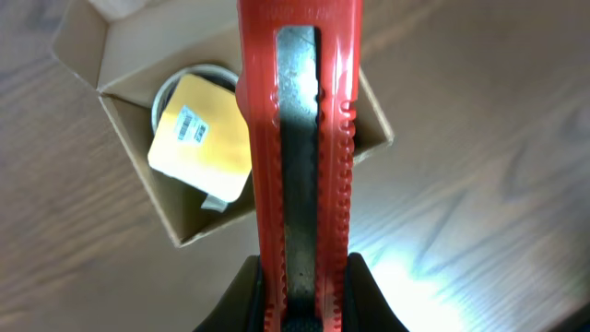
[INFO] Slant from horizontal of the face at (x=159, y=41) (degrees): 41 degrees
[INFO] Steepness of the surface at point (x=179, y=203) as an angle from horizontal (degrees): 74 degrees
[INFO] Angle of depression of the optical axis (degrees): 89 degrees
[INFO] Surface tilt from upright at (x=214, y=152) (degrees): 82 degrees
